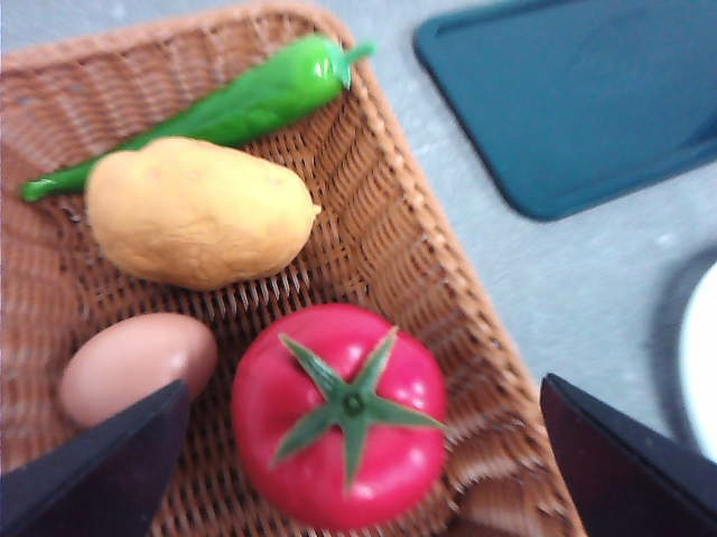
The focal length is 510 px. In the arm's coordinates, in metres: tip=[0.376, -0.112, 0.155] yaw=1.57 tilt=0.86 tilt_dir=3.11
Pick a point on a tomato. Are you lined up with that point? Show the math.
Tomato: at (342, 417)
Spot straight below the gripper: (365, 429)
Offset right in the picture ~ -0.007 m
Offset up in the picture ~ 0.004 m
Picture right, in the arm's axes = (cos(yaw), sin(yaw)) = (cos(1.57), sin(1.57)) = (0.001, 1.000)
Picture up, in the arm's axes = (-sin(yaw), cos(yaw)) = (-1.000, 0.001)
Move = offset right * picture right + offset up * picture up = -0.007 * (0.001, 1.000) + 0.004 * (-1.000, 0.001) = (-0.004, -0.007) m
New position = tip + move = (0.376, -0.112) + (-0.004, -0.007) = (0.372, -0.119) m
Distance to move = sqrt((-0.004)**2 + (-0.007)**2) = 0.008 m
Lined up (within 0.02 m)? 0.008 < 0.02, so yes
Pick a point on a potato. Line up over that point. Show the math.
Potato: at (196, 212)
Spot straight below the gripper: (365, 429)
Offset right in the picture ~ -0.067 m
Offset up in the picture ~ 0.086 m
Picture right, in the arm's axes = (cos(yaw), sin(yaw)) = (cos(1.57), sin(1.57)) = (0.001, 1.000)
Picture up, in the arm's axes = (-sin(yaw), cos(yaw)) = (-1.000, 0.001)
Move = offset right * picture right + offset up * picture up = -0.067 * (0.001, 1.000) + 0.086 * (-1.000, 0.001) = (-0.086, -0.067) m
New position = tip + move = (0.376, -0.112) + (-0.086, -0.067) = (0.290, -0.179) m
Distance to move = sqrt((-0.086)**2 + (-0.067)**2) = 0.109 m
Lined up before the move (within 0.02 m)? 0.109 >= 0.02, so no
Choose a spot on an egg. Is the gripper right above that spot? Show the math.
Egg: at (138, 365)
Spot straight below the gripper: (365, 429)
Offset right in the picture ~ -0.087 m
Offset up in the picture ~ 0.030 m
Picture right, in the arm's axes = (cos(yaw), sin(yaw)) = (cos(1.57), sin(1.57)) = (0.001, 1.000)
Picture up, in the arm's axes = (-sin(yaw), cos(yaw)) = (-1.000, 0.001)
Move = offset right * picture right + offset up * picture up = -0.087 * (0.001, 1.000) + 0.030 * (-1.000, 0.001) = (-0.030, -0.087) m
New position = tip + move = (0.376, -0.112) + (-0.030, -0.087) = (0.346, -0.199) m
Distance to move = sqrt((-0.030)**2 + (-0.087)**2) = 0.092 m
Lined up (within 0.02 m)? 0.092 >= 0.02, so no
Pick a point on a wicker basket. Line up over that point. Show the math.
Wicker basket: at (443, 291)
Spot straight below the gripper: (365, 429)
Offset right in the picture ~ 0.034 m
Offset up in the picture ~ 0.061 m
Picture right, in the arm's axes = (cos(yaw), sin(yaw)) = (cos(1.57), sin(1.57)) = (0.001, 1.000)
Picture up, in the arm's axes = (-sin(yaw), cos(yaw)) = (-1.000, 0.001)
Move = offset right * picture right + offset up * picture up = 0.034 * (0.001, 1.000) + 0.061 * (-1.000, 0.001) = (-0.061, 0.034) m
New position = tip + move = (0.376, -0.112) + (-0.061, 0.034) = (0.315, -0.078) m
Distance to move = sqrt((-0.061)**2 + 0.034**2) = 0.070 m
Lined up before the move (within 0.02 m)? 0.070 >= 0.02, so no
